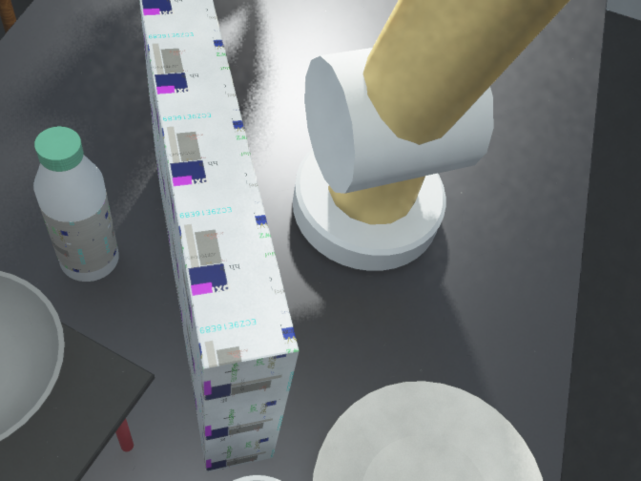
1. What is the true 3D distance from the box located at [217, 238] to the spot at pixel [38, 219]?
29.6 centimeters
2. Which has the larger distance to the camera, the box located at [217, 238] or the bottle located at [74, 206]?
the bottle
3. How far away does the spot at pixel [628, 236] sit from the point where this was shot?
173.6 centimeters
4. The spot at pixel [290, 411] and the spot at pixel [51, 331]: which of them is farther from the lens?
the spot at pixel [290, 411]
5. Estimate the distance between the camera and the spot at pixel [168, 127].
46.0 centimeters
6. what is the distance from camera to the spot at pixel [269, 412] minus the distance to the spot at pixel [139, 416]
-10.0 centimeters
